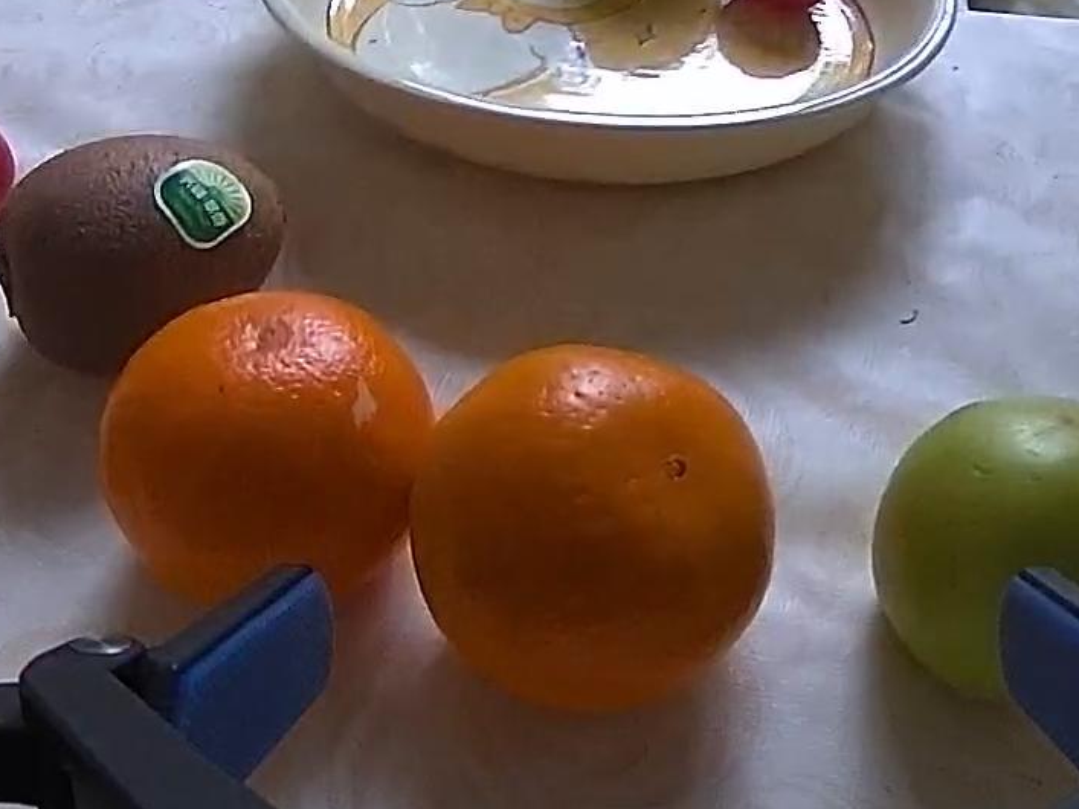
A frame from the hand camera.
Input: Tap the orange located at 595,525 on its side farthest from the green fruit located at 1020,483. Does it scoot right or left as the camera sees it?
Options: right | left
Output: right
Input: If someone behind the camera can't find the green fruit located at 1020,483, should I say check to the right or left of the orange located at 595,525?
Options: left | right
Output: right
